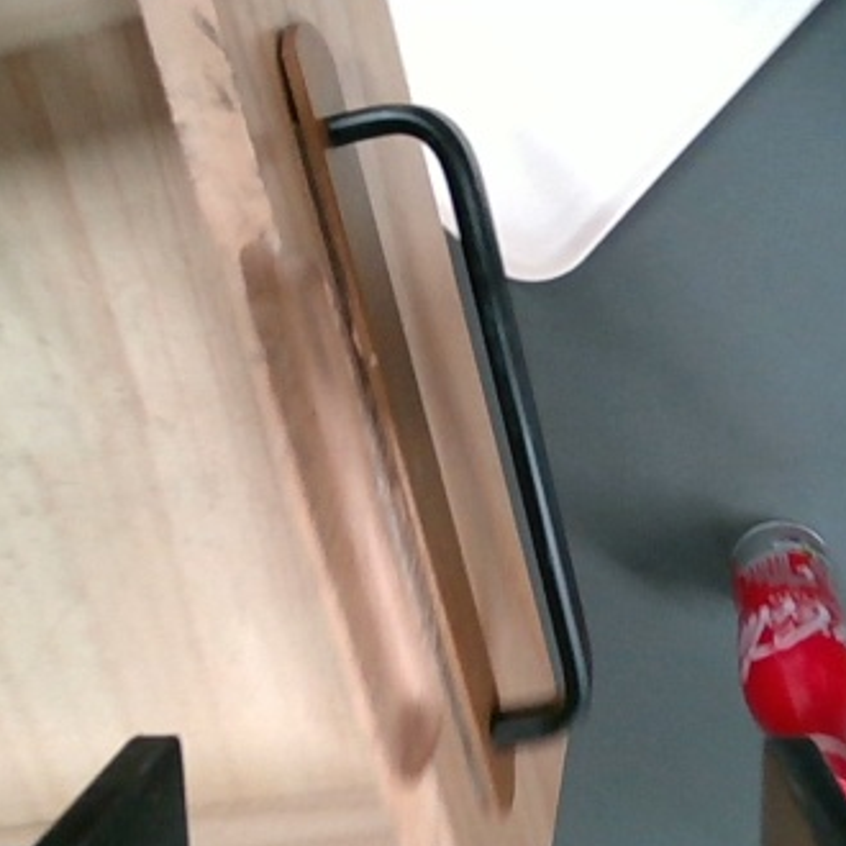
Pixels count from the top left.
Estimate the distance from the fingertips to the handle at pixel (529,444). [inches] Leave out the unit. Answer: 3.5
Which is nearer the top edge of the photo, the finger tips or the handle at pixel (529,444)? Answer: the handle at pixel (529,444)
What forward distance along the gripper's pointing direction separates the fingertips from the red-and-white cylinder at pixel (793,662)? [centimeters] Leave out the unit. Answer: 24.8
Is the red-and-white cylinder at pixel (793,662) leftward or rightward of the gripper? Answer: right
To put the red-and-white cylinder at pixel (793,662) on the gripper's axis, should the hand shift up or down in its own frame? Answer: down
